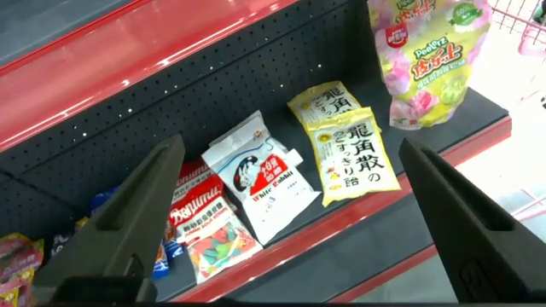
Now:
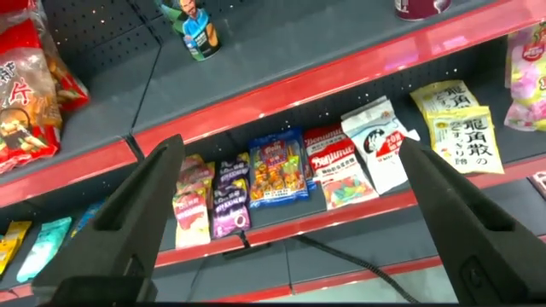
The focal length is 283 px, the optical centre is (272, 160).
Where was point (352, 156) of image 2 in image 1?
[220, 200]
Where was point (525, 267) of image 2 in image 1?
on the gripper
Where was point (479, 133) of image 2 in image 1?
[365, 141]
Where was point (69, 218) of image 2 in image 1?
out of view
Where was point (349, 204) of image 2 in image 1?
[225, 268]
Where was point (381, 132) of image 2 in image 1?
[254, 159]
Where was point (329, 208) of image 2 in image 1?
[200, 280]
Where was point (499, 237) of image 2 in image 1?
on the gripper
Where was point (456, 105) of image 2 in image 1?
[337, 110]
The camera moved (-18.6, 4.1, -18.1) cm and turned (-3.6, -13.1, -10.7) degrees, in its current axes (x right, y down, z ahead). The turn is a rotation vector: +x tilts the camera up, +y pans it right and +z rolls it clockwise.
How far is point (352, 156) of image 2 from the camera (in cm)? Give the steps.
Same point in image 1: (220, 200)
Lens distortion: small
With the camera's turn undone = (220, 200) rotated by (3.6, 13.1, 10.7) degrees = (280, 177)
Disparity in x = 280 - 352 = -72 px
Pixels from centre = 280 - 272 = 8 px
Depth = (focal length * move right - pixels from centre * move ahead) / disparity = (283 * (-18.6) - 8 * (-18.1)) / (-72) = (-5263.8 - (-144.8)) / (-72) = -5119 / (-72) = 71.1 cm
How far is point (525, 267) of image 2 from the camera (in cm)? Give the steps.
Same point in image 1: it moves with the camera, so can't triangulate
Depth by eye ≈ 6.8 cm
